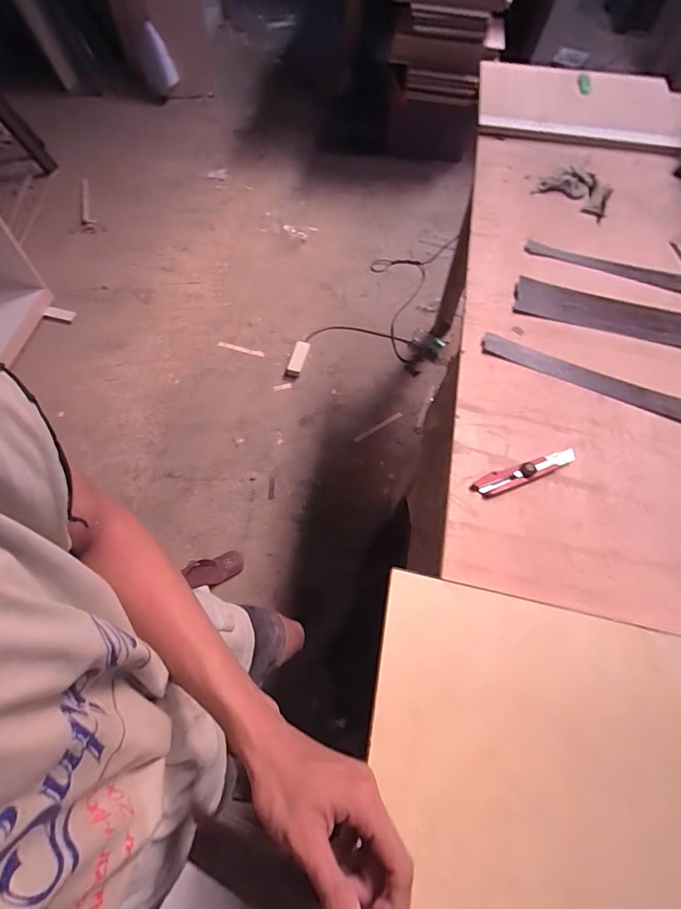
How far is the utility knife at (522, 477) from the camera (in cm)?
62.9
